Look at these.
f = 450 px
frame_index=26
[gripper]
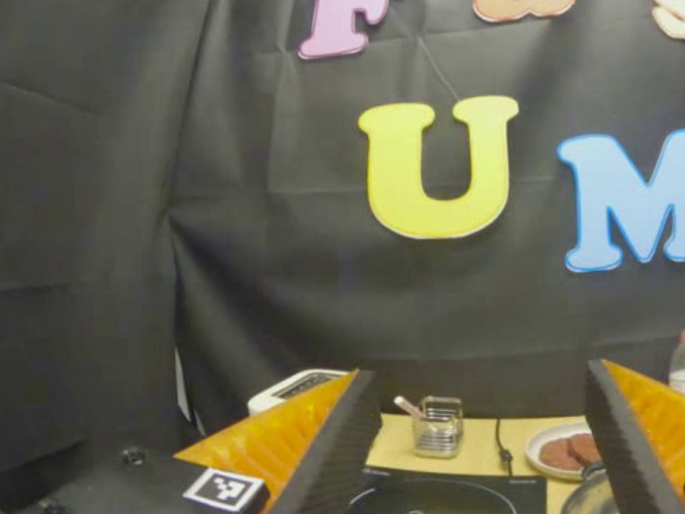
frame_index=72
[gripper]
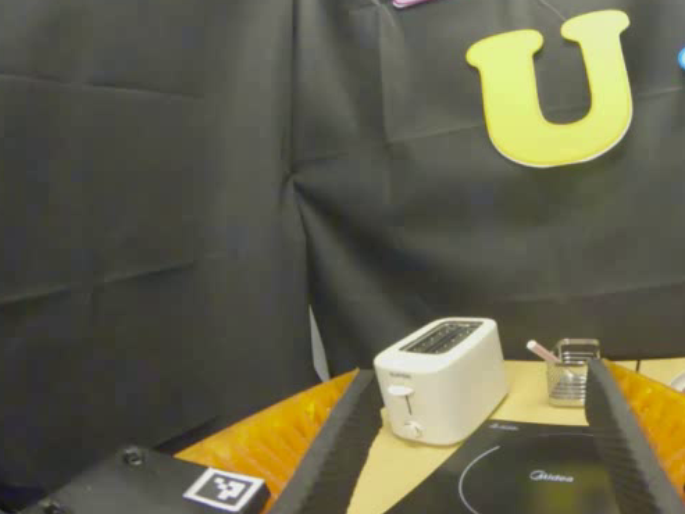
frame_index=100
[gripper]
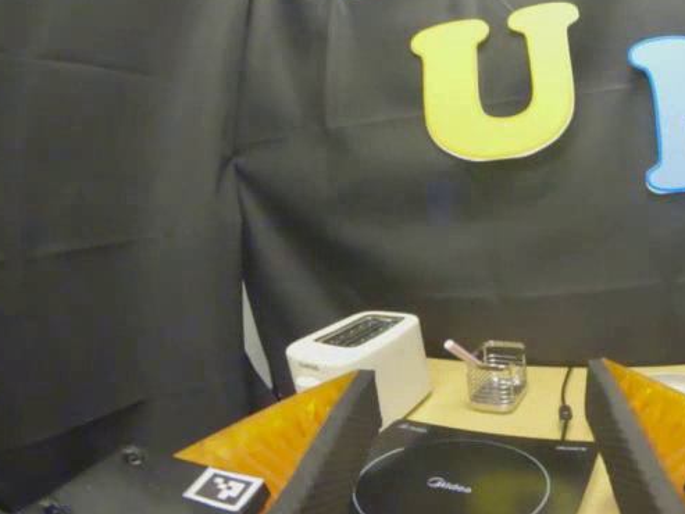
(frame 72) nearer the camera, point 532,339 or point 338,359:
point 532,339
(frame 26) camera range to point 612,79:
77.9 cm
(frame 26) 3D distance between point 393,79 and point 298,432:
100.3 cm
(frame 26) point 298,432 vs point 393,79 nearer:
point 298,432
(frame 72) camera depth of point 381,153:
100.0 cm
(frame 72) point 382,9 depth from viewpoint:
98.4 cm
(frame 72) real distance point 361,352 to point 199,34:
101.6 cm
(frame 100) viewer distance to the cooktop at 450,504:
39.4 cm
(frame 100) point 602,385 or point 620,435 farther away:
point 602,385
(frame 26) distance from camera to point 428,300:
92.8 cm
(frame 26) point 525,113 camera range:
85.2 cm
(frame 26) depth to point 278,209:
103.2 cm
